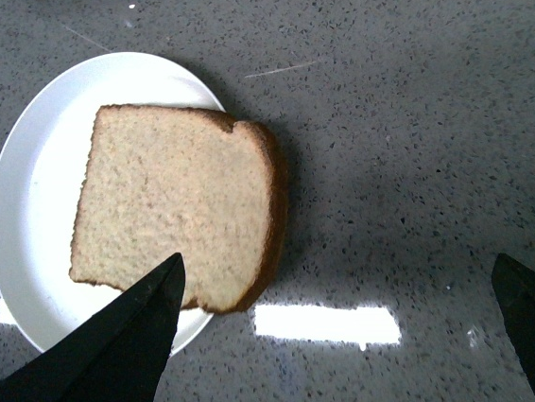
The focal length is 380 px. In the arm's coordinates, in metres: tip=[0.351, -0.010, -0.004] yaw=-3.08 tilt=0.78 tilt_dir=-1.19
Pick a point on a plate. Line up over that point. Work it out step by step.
Plate: pixel (42, 161)
Going straight down, the gripper lands at: (369, 261)
Error right in the image: about -0.211 m
Error up in the image: about 0.061 m
Image right, in the arm's axes = (cos(yaw), sin(yaw)) = (cos(-3.08), sin(-3.08)) = (-0.998, -0.062)
Image up, in the arm's axes = (-sin(yaw), cos(yaw)) = (0.062, -0.998)
Move = error right * image right + error up * image up = -0.211 * (-0.998, -0.062) + 0.061 * (0.062, -0.998) = (0.214, -0.048) m
Target = tip + move = (0.351, -0.010) + (0.214, -0.048) = (0.565, -0.058) m
Length of the move = sqrt(0.214^2 + (-0.048)^2) = 0.219 m
Already lined up (within 0.02 m)? 0.219 >= 0.02, so no
